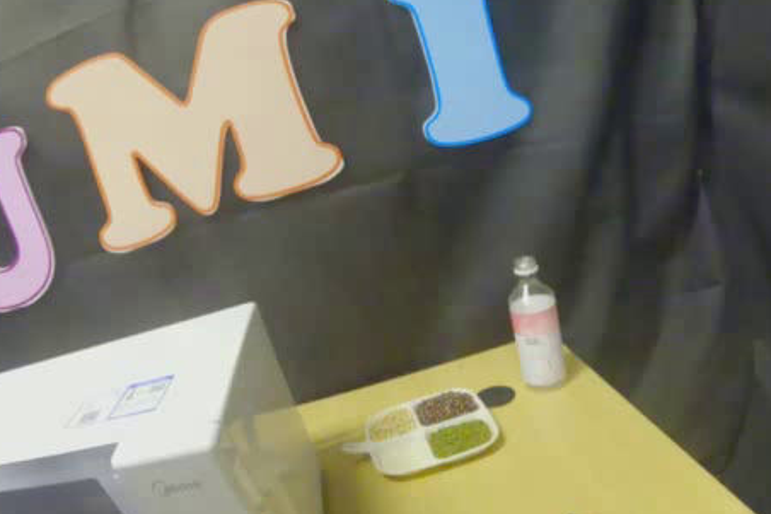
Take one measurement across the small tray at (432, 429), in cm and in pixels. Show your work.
Actual size ≈ 16.2 cm
Edge pixels: (366, 453), (491, 414)
Size in the image = sqrt((491 - 366)^2 + (453 - 414)^2) = 131 px
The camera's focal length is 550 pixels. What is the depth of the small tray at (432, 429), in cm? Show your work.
Distance = focal length * actual size / size in the image = 550 * 16.2 / 131 = 68.0 cm
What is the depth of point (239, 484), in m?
0.323
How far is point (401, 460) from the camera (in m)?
0.607
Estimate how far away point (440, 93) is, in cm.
70.1
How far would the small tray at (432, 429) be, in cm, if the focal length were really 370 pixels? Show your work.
Distance = focal length * actual size / size in the image = 370 * 16.2 / 131 = 45.8 cm
